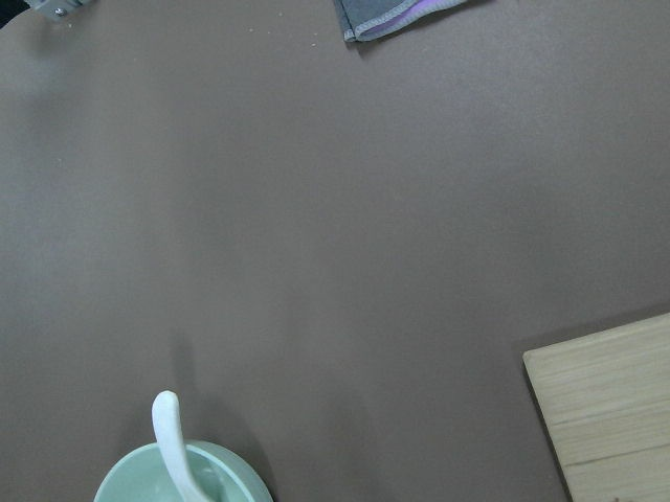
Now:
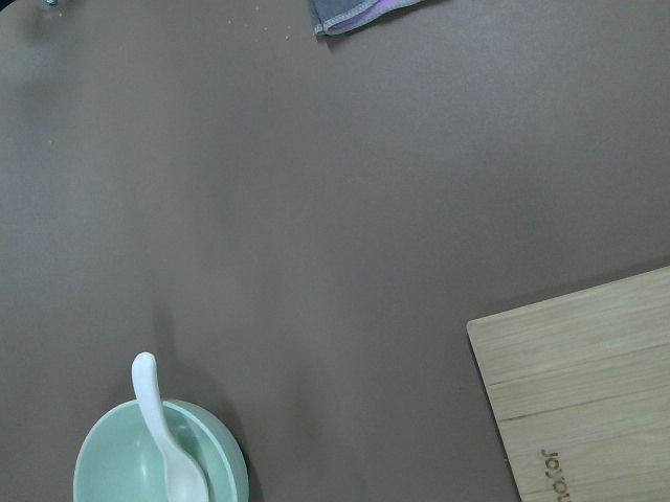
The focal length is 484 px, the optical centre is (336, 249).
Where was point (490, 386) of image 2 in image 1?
[553, 426]
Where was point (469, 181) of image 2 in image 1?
[520, 197]
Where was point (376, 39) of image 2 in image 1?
[411, 45]
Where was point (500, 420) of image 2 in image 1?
[566, 465]
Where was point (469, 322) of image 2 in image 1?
[526, 353]
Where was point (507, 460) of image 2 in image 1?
out of view
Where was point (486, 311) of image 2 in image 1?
[543, 340]
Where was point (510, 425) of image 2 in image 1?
[577, 470]
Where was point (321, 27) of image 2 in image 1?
[352, 33]
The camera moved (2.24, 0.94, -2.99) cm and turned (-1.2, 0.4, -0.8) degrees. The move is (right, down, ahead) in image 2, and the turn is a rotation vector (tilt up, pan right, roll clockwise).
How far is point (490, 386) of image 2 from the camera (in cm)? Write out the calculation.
Match in image 1: (553, 426)
Lens distortion: small
With the camera's turn undone = (553, 426) rotated by (1.2, -0.4, 0.8) degrees = (545, 417)
Shift in x = 545 - 490 = 55 px
Pixels from centre = 545 - 336 = 209 px
Depth = (focal length * move right - pixels from centre * move ahead) / shift = (484 * 2.24 - 209 * (-2.99)) / 55 = (1084.16 - (-624.91)) / 55 = 1709.07 / 55 = 31.1 cm
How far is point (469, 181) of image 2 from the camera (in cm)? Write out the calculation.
Match in image 1: (520, 197)
Lens distortion: small
With the camera's turn undone = (520, 197) rotated by (1.2, -0.4, 0.8) degrees = (517, 189)
Shift in x = 517 - 469 = 48 px
Pixels from centre = 517 - 336 = 181 px
Depth = (focal length * move right - pixels from centre * move ahead) / shift = (484 * 2.24 - 181 * (-2.99)) / 48 = (1084.16 - (-541.19)) / 48 = 1625.35 / 48 = 33.9 cm
